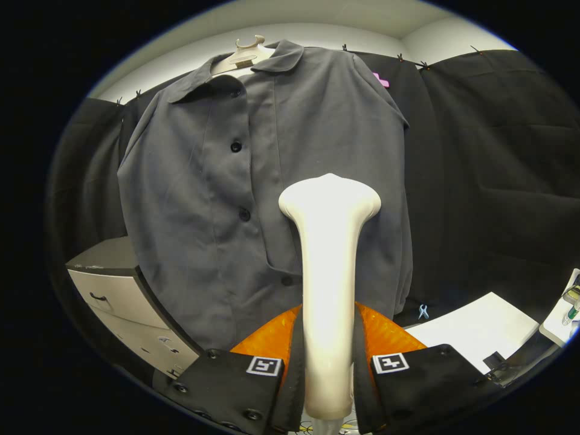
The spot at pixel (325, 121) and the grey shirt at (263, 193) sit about 139 millimetres from each other.
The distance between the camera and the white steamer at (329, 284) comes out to 113 millimetres.
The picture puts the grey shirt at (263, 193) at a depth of 244 millimetres.
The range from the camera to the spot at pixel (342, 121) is 231 millimetres.
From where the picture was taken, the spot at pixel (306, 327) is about 100 millimetres away.
